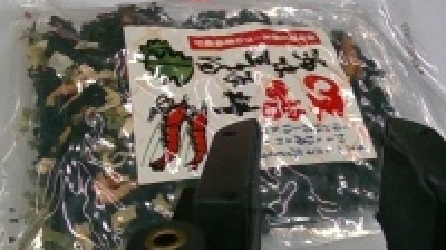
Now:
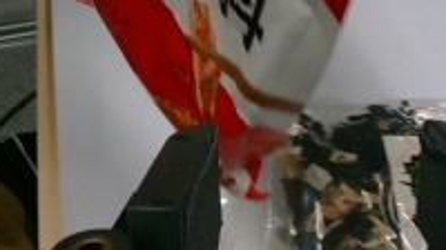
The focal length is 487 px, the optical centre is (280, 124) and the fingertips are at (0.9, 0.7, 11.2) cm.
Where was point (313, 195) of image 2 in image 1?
[54, 76]
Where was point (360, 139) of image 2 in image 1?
[104, 31]
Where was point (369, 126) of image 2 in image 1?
[114, 21]
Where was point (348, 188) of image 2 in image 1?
[88, 68]
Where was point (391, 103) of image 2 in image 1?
[140, 4]
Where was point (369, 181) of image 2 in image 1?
[108, 62]
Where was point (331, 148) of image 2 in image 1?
[76, 39]
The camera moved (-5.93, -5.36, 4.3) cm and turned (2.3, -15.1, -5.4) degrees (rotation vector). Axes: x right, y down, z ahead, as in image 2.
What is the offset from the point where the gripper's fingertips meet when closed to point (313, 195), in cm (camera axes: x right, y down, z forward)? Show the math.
In image 1: (54, 76)
Lens distortion: small
Without the rotation = (54, 76) rotated by (-2.3, 15.1, 5.4) degrees = (200, 85)
Disparity in x = 200 - 313 = -113 px
Pixels from centre = 200 - 280 = -80 px
Depth = (focal length * move right - pixels from centre * move ahead) / disparity = (487 * (-5.93) - (-80) * 4.3) / (-113) = (-2887.91 - (-344)) / (-113) = -2543.91 / (-113) = 22.5 cm
Right of the camera = (x - centre x) * depth / focal length = (313 - 280) * 22.5 / 487 = 1.5 cm
Down from the camera = (y - centre y) * depth / focal length = (195 - 124) * 22.5 / 487 = 3.3 cm
From the fingertips = (right, down, depth) - fingertips = (1.5, 3.3, 22.5) - (0.9, 0.7, 11.2) = (0.6, 2.6, 11.3) cm
Between the fingers? no
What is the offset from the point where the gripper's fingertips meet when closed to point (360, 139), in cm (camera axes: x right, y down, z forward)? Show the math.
In image 1: (104, 31)
Lens distortion: small
Without the rotation = (104, 31) rotated by (-2.3, 15.1, 5.4) degrees = (248, 46)
Disparity in x = 248 - 360 = -112 px
Pixels from centre = 248 - 280 = -32 px
Depth = (focal length * move right - pixels from centre * move ahead) / disparity = (487 * (-5.93) - (-32) * 4.3) / (-112) = (-2887.91 - (-137.6)) / (-112) = -2750.31 / (-112) = 24.6 cm
Right of the camera = (x - centre x) * depth / focal length = (360 - 280) * 24.6 / 487 = 4.0 cm
Down from the camera = (y - centre y) * depth / focal length = (139 - 124) * 24.6 / 487 = 0.8 cm
From the fingertips = (right, down, depth) - fingertips = (4.0, 0.8, 24.6) - (0.9, 0.7, 11.2) = (3.1, 0.1, 13.4) cm
Between the fingers? no
